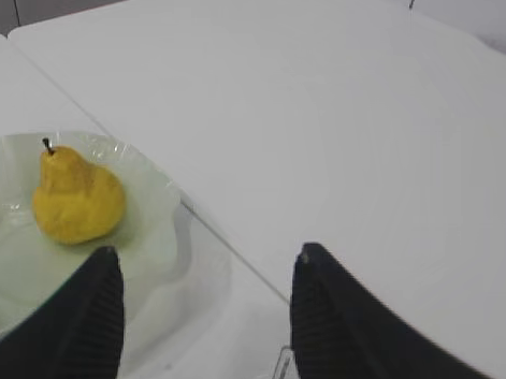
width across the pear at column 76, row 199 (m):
0.072
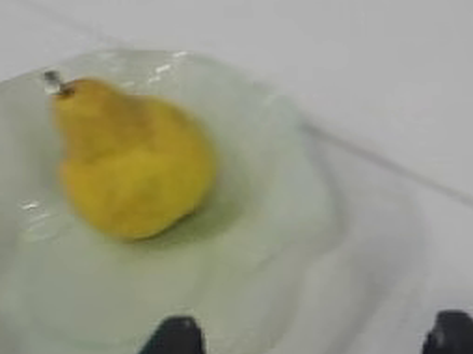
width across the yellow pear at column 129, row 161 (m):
0.072
